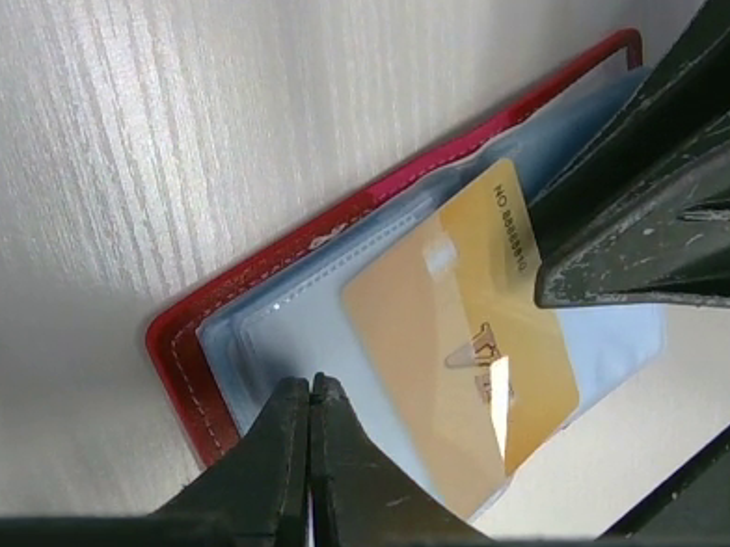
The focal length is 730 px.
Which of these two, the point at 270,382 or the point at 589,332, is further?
the point at 589,332

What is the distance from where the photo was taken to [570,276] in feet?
0.570

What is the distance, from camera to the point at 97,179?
4.81 inches

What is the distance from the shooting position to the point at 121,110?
0.400 ft

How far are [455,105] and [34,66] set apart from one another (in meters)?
0.095

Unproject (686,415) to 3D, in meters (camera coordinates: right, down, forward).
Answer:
(0.129, 0.058, 0.302)

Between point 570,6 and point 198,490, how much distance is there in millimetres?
157

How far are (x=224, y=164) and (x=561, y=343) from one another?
111mm

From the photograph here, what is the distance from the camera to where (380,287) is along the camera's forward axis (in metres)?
0.157

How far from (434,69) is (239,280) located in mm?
66

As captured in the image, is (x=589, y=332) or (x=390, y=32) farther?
(x=589, y=332)

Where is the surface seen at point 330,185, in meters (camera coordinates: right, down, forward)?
(-0.007, -0.019, 0.155)

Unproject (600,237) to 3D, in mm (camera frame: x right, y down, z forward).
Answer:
(53, -8, 169)

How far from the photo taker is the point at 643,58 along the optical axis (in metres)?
0.215

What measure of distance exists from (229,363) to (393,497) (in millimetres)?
66

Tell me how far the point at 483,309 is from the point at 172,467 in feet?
0.268

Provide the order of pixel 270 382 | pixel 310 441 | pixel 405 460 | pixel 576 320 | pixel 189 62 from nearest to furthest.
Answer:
pixel 310 441, pixel 189 62, pixel 270 382, pixel 405 460, pixel 576 320

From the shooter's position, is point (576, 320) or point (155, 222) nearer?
point (155, 222)

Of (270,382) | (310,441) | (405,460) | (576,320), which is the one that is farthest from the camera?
(576,320)

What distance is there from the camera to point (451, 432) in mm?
183

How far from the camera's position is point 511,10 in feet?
0.578

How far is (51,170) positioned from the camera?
11.7 cm

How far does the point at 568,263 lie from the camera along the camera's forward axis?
6.75 inches
